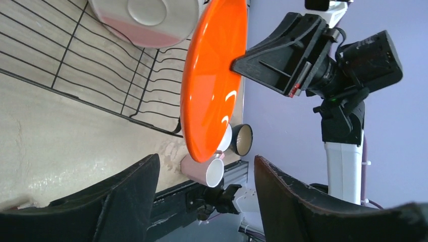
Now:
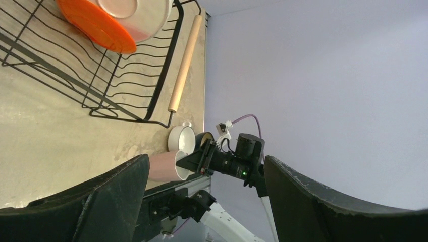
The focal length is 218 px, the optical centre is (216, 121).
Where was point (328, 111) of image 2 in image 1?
[385, 107]
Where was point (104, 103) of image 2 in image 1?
[140, 109]
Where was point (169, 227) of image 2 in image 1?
[205, 214]
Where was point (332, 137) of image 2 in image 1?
[387, 138]
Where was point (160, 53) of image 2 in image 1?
hidden
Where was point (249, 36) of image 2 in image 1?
hidden
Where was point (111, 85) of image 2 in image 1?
[147, 91]
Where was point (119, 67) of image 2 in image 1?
[154, 71]
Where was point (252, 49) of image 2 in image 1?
hidden
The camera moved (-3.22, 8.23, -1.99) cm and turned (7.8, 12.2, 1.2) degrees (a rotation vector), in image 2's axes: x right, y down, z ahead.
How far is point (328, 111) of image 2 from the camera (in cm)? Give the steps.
Same point in image 1: (385, 107)
Lens distortion: small
Corrected for the turn = (385, 107) rotated by (-7.8, -12.2, -1.2) degrees = (320, 134)
Shift in y = 134 - 111 = 23 px
Pixels from centre = 134 - 121 = 13 px
Depth = (focal length * move down - pixels from centre * move ahead) / shift = (218 * 8.23 - 13 * (-1.99)) / 23 = (1794.14 - (-25.87)) / 23 = 1820.01 / 23 = 79.1 cm
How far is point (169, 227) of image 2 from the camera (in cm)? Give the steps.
Same point in image 1: (205, 214)
Lens distortion: small
Corrected for the turn = (205, 214) rotated by (-7.8, -12.2, -1.2) degrees = (157, 256)
Shift in y = 256 - 227 = 29 px
Pixels from centre = 256 - 121 = 135 px
Depth = (focal length * move down - pixels from centre * move ahead) / shift = (218 * 8.23 - 135 * (-1.99)) / 29 = (1794.14 - (-268.65)) / 29 = 2062.79 / 29 = 71.1 cm
